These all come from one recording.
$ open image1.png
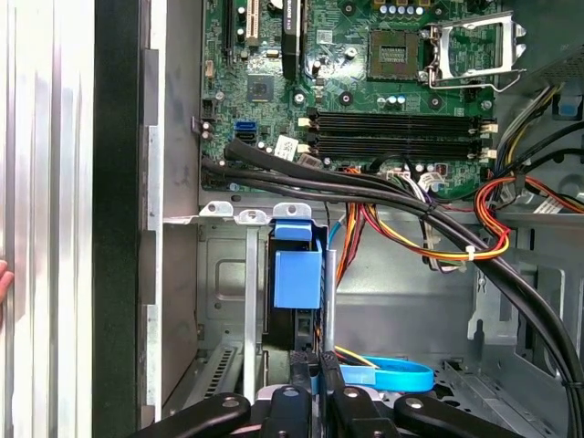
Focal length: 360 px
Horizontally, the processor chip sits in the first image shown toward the right.
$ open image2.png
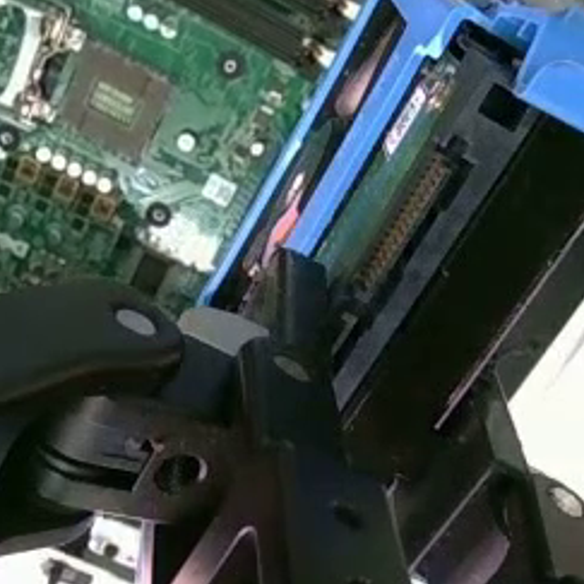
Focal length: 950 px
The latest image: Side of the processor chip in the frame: left.
